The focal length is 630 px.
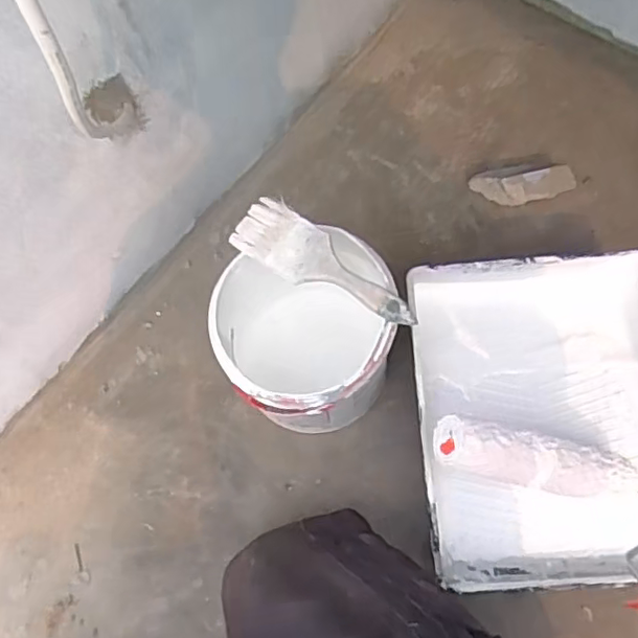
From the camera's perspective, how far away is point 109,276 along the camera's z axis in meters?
0.723

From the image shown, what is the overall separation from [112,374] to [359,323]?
308 millimetres

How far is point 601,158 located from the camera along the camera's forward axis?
0.830 metres

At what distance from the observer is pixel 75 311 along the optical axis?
27.93 inches

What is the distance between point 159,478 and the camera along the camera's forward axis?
2.363 feet

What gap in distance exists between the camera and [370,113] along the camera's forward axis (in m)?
0.886

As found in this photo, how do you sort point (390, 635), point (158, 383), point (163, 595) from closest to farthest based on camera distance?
point (390, 635)
point (163, 595)
point (158, 383)

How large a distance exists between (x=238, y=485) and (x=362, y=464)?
0.469ft

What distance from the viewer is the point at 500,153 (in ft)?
2.760

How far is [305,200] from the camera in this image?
84.8 cm

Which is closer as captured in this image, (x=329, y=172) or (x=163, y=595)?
(x=163, y=595)

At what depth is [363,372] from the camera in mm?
577

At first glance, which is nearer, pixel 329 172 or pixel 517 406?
pixel 517 406

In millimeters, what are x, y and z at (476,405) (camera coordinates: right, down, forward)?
(179, 98, 714)

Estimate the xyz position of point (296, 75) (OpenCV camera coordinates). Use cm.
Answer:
(-2.9, -31.3, 80.7)

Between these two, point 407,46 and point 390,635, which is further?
point 407,46

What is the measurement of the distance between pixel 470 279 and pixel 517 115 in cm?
27.3

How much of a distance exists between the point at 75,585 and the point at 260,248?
1.388ft

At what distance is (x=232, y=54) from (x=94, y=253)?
26.4 cm

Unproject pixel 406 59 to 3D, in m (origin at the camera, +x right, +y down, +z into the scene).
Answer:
(0.126, -0.375, 0.904)

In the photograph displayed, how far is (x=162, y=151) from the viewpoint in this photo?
0.676 metres

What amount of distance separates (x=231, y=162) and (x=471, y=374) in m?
0.395

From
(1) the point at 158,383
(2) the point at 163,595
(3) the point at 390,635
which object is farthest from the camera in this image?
(1) the point at 158,383
